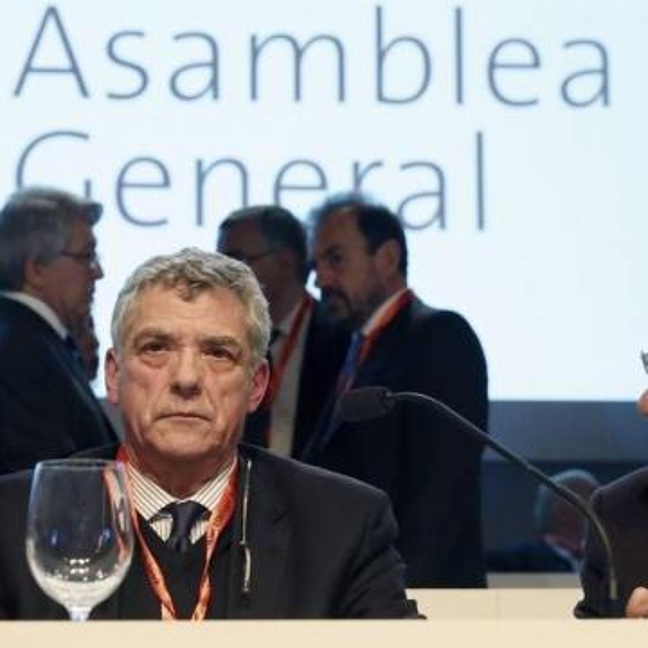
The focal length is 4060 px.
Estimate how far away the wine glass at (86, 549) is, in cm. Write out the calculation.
Endpoints: (82, 458), (76, 621)
Real span ≈ 17.4 cm
Span in pixels = √((82 − 76)² + (621 − 458)²) = 163 px
Depth = focal length × real span ÷ span in pixels = 4060 × 17.4 ÷ 163 = 433.4 cm
